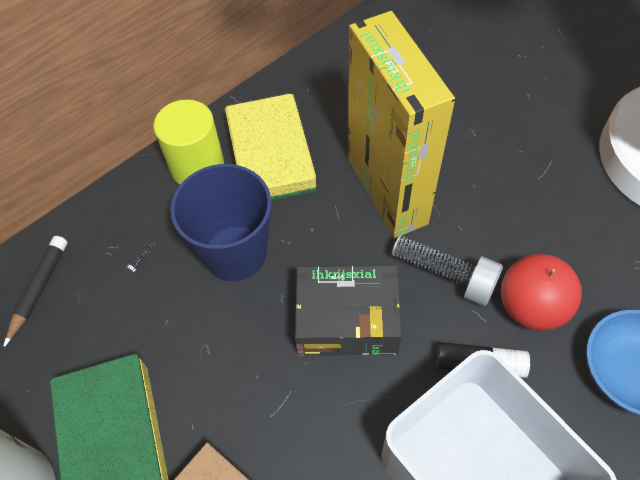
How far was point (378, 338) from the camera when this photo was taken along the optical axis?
515 mm

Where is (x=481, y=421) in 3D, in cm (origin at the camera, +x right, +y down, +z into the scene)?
(12.5, 14.0, 51.5)

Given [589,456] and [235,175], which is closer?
[589,456]

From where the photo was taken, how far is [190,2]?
90.9cm

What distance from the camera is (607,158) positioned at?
0.62 m

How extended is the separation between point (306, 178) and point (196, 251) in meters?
0.13

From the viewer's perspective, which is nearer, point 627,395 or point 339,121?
point 627,395

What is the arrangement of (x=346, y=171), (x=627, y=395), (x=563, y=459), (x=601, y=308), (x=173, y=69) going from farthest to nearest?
(x=173, y=69)
(x=346, y=171)
(x=601, y=308)
(x=627, y=395)
(x=563, y=459)

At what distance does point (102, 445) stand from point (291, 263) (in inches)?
8.40

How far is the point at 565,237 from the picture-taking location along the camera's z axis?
59.6 centimetres

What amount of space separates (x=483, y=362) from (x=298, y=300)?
0.487 ft

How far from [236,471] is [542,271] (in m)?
0.28

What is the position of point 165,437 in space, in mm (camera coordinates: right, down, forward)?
(-120, 154, 520)

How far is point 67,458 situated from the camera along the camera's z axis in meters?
0.48

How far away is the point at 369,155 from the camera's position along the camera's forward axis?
574mm

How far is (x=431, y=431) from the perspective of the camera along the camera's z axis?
51.2cm

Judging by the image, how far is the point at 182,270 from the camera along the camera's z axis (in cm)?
59.2
